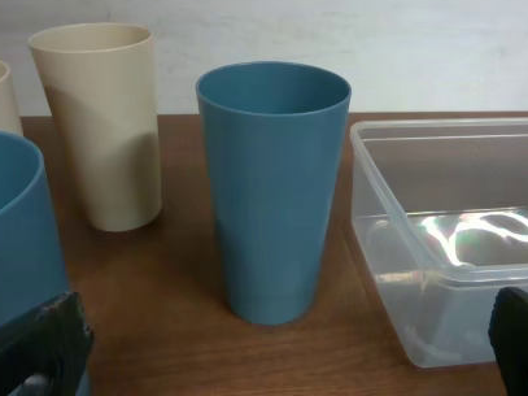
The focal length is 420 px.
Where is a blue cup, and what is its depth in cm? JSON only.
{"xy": [269, 142], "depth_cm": 21.5}
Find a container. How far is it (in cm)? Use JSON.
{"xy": [505, 201], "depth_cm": 42.4}
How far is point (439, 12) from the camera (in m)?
0.590
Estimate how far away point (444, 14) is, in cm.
59.3
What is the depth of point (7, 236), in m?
0.135
